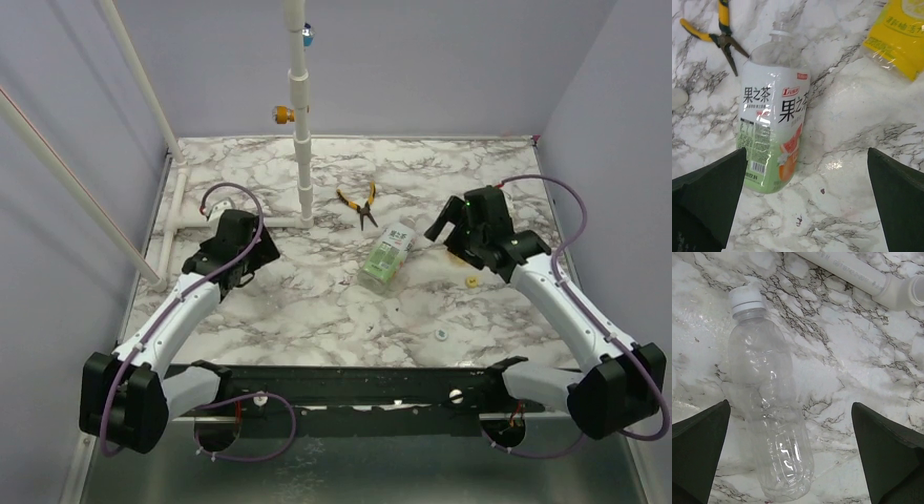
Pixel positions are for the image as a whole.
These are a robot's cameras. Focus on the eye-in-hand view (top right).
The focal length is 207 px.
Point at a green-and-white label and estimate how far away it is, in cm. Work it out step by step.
Pixel: (773, 131)
Opposite edges: (758, 192), (777, 66)
Apparent size = sqrt((777 - 758)**2 + (192 - 66)**2) = 127 px
Real size ~ 16.7 cm
Distance = focal length * real size / apparent size = 207 * 16.7 / 127 = 27.2 cm
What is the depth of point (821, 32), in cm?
27.8
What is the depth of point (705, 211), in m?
0.095
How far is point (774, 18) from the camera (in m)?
0.302
